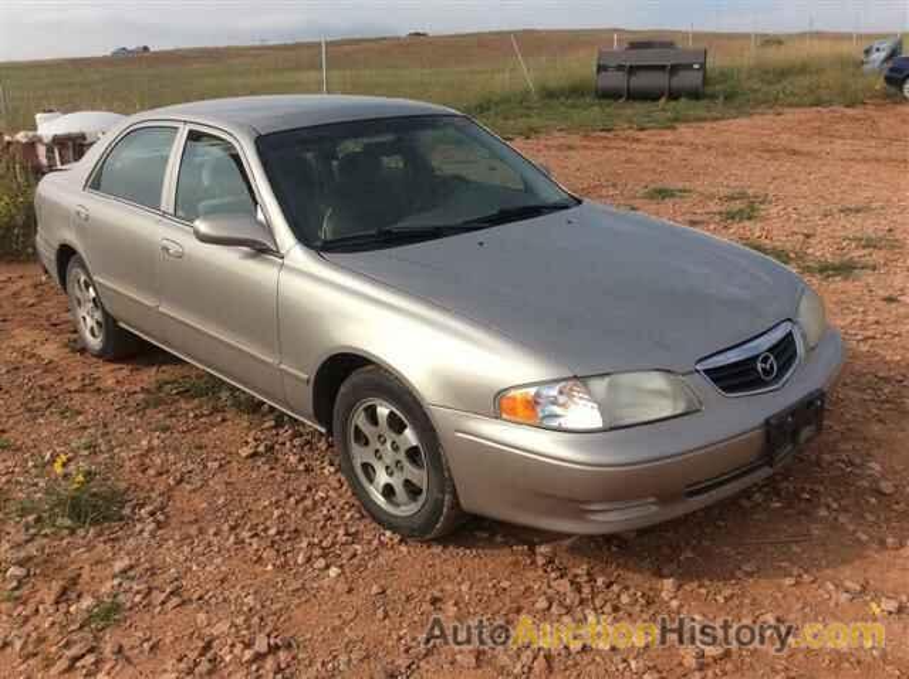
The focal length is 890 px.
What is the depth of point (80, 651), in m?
2.895
